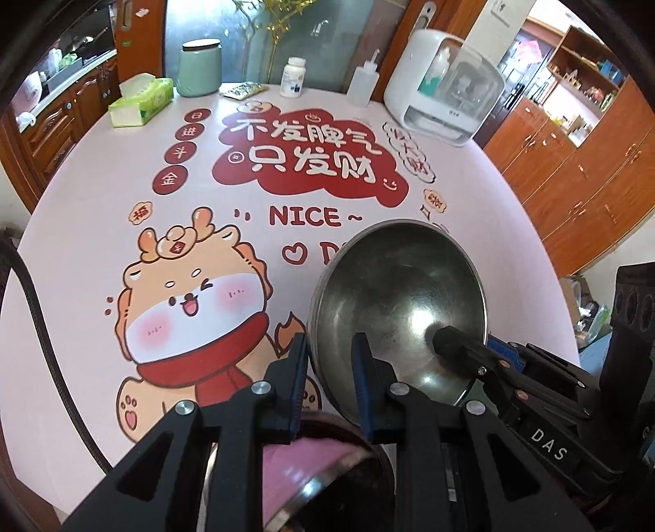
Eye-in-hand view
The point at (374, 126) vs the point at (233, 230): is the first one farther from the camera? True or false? True.
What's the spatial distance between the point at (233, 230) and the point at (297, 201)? 9.7 centimetres.
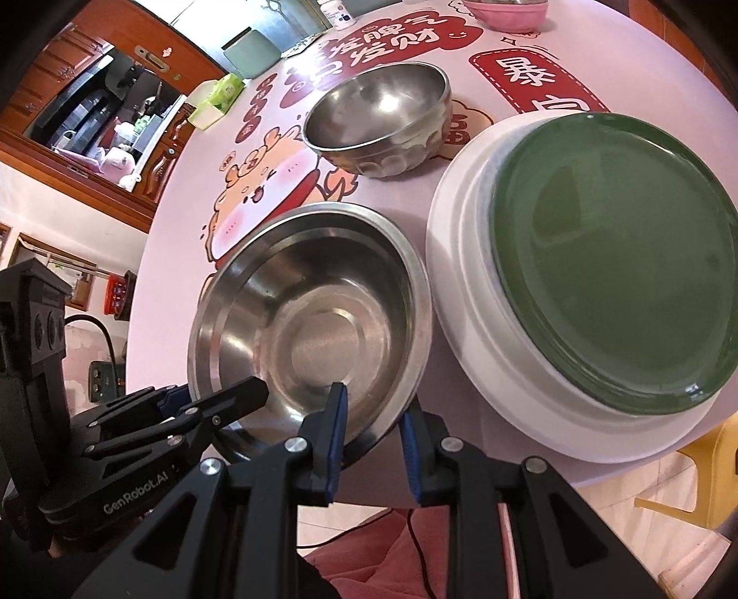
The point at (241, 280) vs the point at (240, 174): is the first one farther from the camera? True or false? False.
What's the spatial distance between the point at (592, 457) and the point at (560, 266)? 9.4 centimetres.
